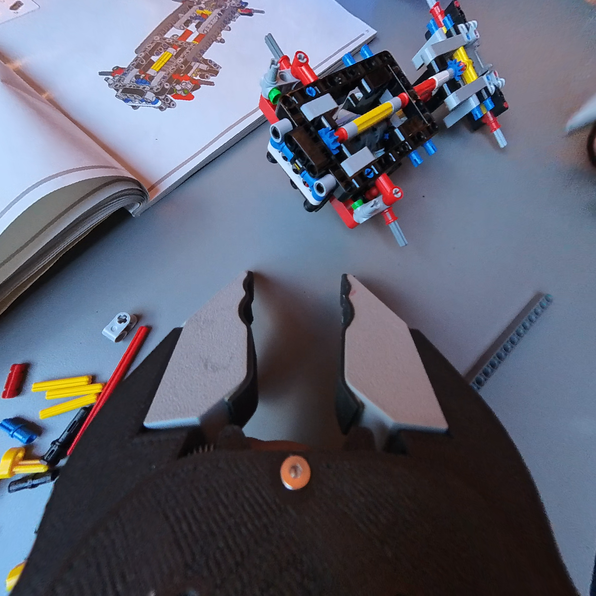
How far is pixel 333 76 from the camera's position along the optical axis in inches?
5.06

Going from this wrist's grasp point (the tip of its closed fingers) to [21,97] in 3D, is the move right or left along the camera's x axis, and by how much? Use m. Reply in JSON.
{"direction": "left", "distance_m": 0.143}

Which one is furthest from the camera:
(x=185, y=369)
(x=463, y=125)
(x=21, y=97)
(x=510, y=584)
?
(x=463, y=125)

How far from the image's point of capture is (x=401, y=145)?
13.9cm

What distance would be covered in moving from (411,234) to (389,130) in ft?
0.228

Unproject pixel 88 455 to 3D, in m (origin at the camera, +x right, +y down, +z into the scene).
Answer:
(-0.047, 0.035, 0.056)

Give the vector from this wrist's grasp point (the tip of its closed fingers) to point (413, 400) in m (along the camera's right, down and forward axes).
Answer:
(0.031, 0.043, -0.085)

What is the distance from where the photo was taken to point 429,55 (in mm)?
161

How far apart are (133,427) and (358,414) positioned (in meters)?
0.058

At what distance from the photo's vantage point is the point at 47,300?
13.2 centimetres

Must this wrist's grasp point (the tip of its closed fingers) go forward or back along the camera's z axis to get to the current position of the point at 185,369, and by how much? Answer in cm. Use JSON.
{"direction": "back", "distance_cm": 7.6}

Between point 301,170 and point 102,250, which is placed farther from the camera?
point 102,250

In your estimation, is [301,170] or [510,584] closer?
[510,584]

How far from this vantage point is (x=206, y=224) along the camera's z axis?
6.23 inches

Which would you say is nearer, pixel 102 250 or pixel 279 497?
pixel 279 497

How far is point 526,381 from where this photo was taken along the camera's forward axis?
0.167 m

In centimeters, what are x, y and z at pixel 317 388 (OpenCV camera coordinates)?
(1.1, 5.2, 14.4)

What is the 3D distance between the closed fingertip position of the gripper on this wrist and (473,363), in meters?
0.130

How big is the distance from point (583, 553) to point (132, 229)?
323mm

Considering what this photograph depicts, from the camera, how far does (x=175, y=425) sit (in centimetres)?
6.2

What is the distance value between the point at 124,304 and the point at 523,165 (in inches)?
13.06

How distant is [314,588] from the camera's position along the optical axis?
3.7cm

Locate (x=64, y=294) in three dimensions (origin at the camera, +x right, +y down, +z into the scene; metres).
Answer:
(-0.125, -0.002, 0.134)

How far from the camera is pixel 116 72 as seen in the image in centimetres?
17.0

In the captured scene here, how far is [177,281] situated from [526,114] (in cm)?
35.1

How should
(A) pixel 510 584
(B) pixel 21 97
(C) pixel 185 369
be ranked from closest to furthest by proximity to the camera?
(A) pixel 510 584
(C) pixel 185 369
(B) pixel 21 97
